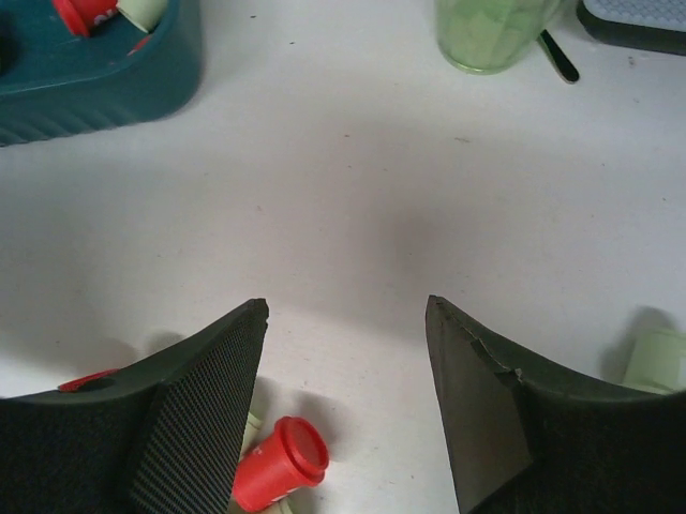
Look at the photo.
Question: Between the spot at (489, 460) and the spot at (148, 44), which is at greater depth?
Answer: the spot at (148, 44)

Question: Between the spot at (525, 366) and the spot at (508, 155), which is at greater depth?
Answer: the spot at (508, 155)

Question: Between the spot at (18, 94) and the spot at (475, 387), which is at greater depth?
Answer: the spot at (18, 94)

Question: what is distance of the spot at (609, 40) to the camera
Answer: 245 mm

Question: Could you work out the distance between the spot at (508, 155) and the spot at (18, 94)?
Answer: 282 mm

